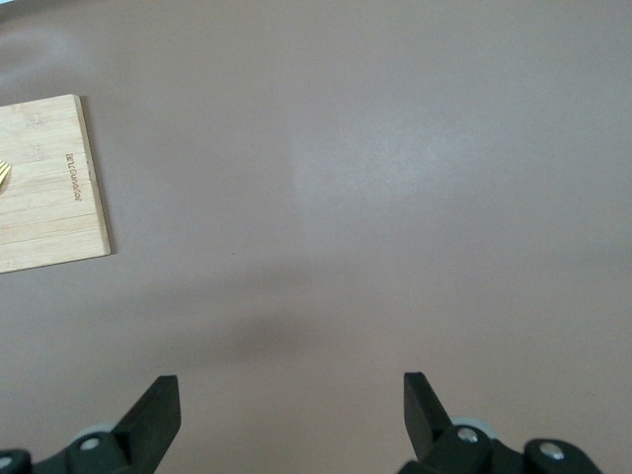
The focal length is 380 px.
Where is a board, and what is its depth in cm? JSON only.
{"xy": [51, 212], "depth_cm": 54.6}
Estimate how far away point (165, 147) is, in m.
0.56
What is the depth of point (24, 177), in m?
0.54
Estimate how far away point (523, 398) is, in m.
0.57
